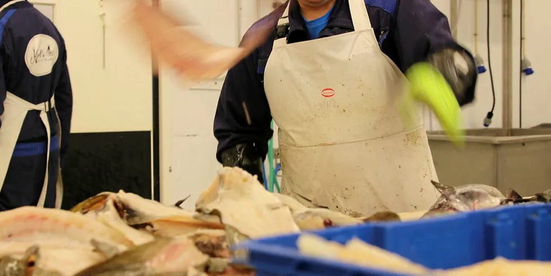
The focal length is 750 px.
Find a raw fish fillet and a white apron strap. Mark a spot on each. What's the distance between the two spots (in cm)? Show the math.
Raw fish fillet: pixel (245, 205), depth: about 175.1 cm
White apron strap: pixel (48, 149), depth: about 371.5 cm
Gap across the image: about 105.6 cm
Depth gap = 371.5 - 175.1 = 196.4 cm
Distance = sqrt(gap across the image^2 + depth gap^2) = sqrt(105.6^2 + 196.4^2) = 223.0 cm
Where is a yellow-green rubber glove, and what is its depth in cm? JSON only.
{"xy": [434, 99], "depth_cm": 200.7}
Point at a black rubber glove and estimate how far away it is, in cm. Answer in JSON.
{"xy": [457, 72], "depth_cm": 216.4}
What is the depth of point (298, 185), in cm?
266.0
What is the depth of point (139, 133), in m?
4.478
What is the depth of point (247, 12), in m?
4.508
